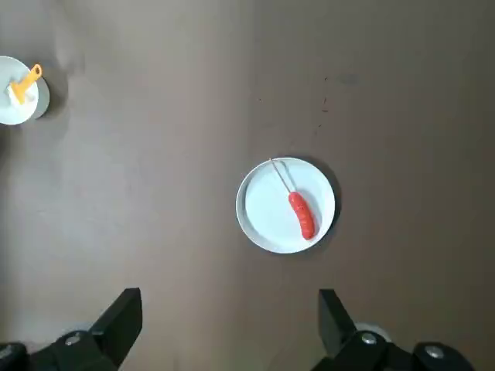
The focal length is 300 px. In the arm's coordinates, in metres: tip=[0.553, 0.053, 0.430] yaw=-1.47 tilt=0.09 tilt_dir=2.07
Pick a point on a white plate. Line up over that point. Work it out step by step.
White plate: at (267, 218)
Where the gripper would land: (262, 182)
Error right in the image ≈ 0.008 m
Error up in the image ≈ -0.069 m
Image right, in the arm's axes = (cos(yaw), sin(yaw)) = (cos(-1.47), sin(-1.47)) = (0.101, -0.995)
Image up, in the arm's axes = (-sin(yaw), cos(yaw)) = (0.995, 0.101)
Move = error right × image right + error up × image up = 0.008 × (0.101, -0.995) + (-0.069) × (0.995, 0.101) = (-0.068, -0.015) m
New position = tip + move = (0.553, 0.053) + (-0.068, -0.015) = (0.485, 0.038) m
Distance to move = √((-0.068)² + (-0.015)²) = 0.070 m
Lined up before moving (within 0.02 m)? 0.070 ≥ 0.02, so no
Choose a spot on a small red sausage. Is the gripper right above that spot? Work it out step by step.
Small red sausage: at (298, 202)
Where the gripper would land: (262, 182)
Error right in the image ≈ 0.064 m
Error up in the image ≈ -0.034 m
Image right, in the arm's axes = (cos(yaw), sin(yaw)) = (cos(-1.47), sin(-1.47)) = (0.101, -0.995)
Image up, in the arm's axes = (-sin(yaw), cos(yaw)) = (0.995, 0.101)
Move = error right × image right + error up × image up = 0.064 × (0.101, -0.995) + (-0.034) × (0.995, 0.101) = (-0.027, -0.067) m
New position = tip + move = (0.553, 0.053) + (-0.027, -0.067) = (0.526, -0.014) m
Distance to move = √((-0.027)² + (-0.067)²) = 0.072 m
Lined up (within 0.02 m)? 0.072 ≥ 0.02, so no
